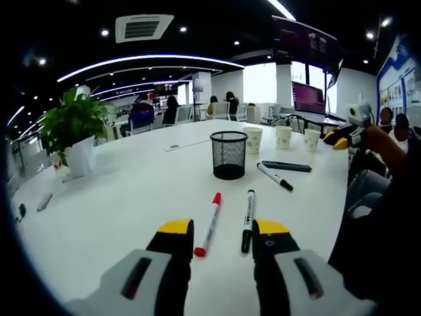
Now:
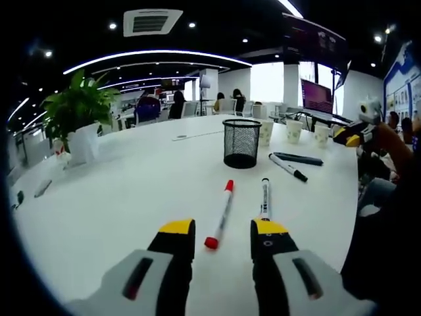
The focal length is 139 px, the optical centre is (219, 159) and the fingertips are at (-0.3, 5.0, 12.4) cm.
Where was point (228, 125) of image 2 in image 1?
[215, 139]
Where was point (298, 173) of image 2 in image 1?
[284, 182]
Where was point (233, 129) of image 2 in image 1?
[221, 142]
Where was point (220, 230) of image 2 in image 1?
[207, 241]
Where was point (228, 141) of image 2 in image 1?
[217, 153]
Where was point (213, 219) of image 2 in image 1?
[202, 230]
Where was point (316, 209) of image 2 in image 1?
[300, 218]
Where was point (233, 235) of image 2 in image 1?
[219, 245]
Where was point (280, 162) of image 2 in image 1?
[267, 171]
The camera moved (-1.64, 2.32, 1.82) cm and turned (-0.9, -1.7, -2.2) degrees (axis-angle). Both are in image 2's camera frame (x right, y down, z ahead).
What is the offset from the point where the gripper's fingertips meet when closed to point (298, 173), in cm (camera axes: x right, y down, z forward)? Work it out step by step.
Match in image 1: (284, 182)
Lens distortion: too large to triangulate
Estimated depth ≈ 26.0 cm
Right of the camera ≈ 16.8 cm
Down from the camera ≈ 2.9 cm
From the fingertips = (right, down, depth) − fingertips = (16.8, 2.9, 26.0) − (-0.3, 5.0, 12.4) = (17.1, -2.1, 13.6) cm
Is that point where the fingertips would close? no
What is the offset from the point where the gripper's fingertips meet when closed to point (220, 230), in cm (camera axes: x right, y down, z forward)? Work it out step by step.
Match in image 1: (207, 241)
Lens distortion: too large to triangulate
Estimated depth ≈ 15.6 cm
Right of the camera ≈ 0.2 cm
Down from the camera ≈ 8.7 cm
From the fingertips = (right, down, depth) − fingertips = (0.2, 8.7, 15.6) − (-0.3, 5.0, 12.4) = (0.5, 3.7, 3.2) cm
Is that point where the fingertips would close? no
